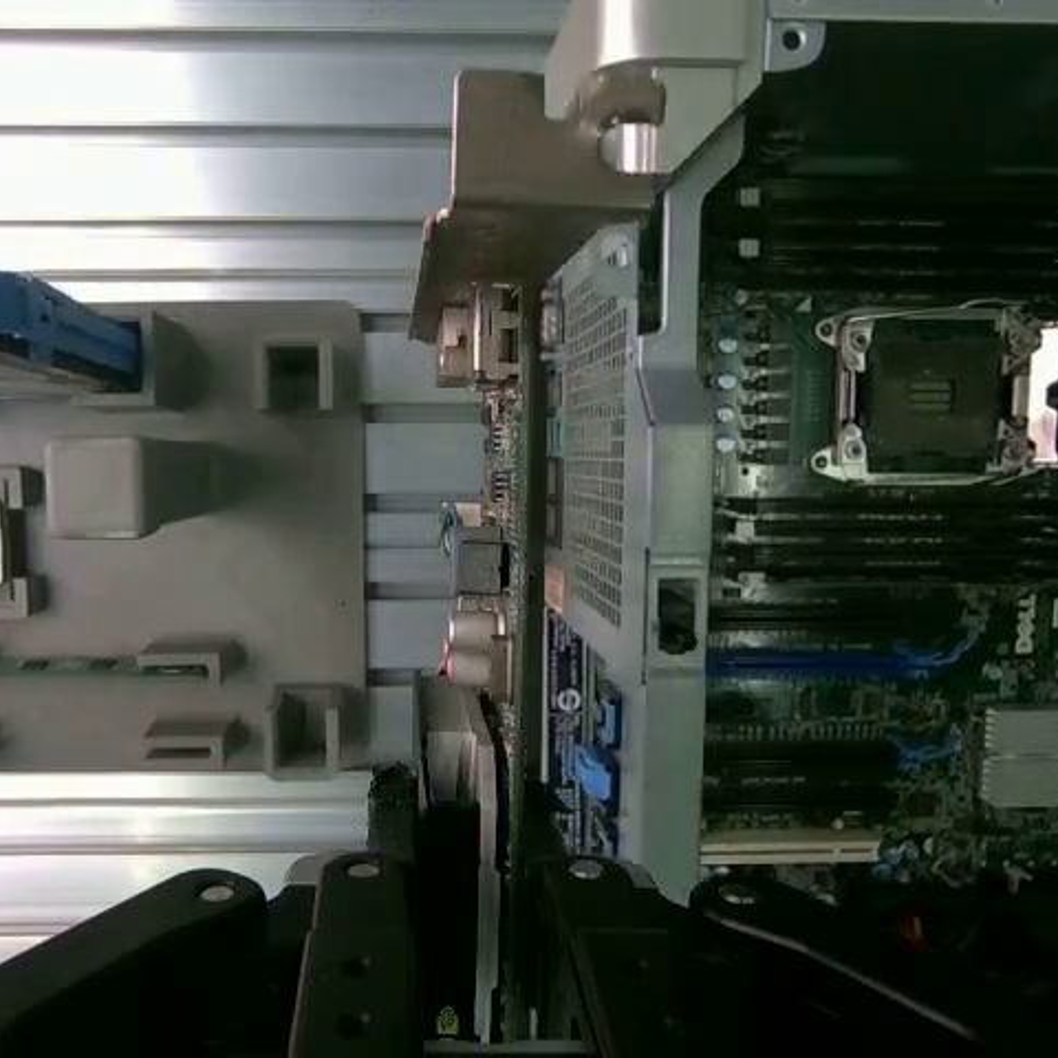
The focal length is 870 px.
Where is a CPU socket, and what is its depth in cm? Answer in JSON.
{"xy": [933, 380], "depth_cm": 36.8}
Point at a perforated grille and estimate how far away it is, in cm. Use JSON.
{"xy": [594, 318], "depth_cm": 28.4}
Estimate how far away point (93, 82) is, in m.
0.37
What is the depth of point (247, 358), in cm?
37.7
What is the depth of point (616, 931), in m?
0.09
